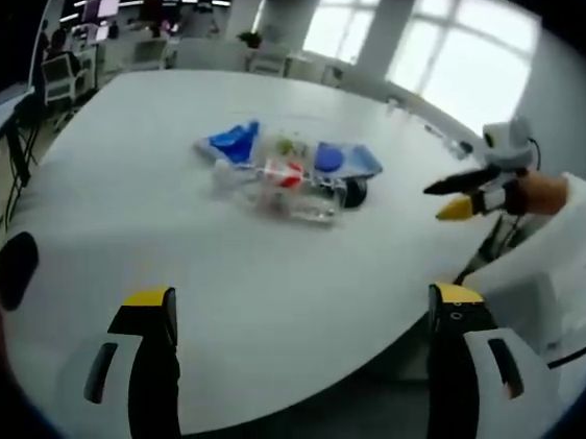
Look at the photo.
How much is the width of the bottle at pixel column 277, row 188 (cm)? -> 7.2 centimetres
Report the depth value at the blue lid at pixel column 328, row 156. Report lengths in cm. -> 38.2 centimetres or so.
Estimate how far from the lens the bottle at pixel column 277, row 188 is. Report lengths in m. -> Close to 0.267 metres.
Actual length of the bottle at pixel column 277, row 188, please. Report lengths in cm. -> 18.2 centimetres end to end.
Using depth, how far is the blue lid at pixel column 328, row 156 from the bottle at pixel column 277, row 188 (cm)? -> My estimate is 15.2 centimetres.
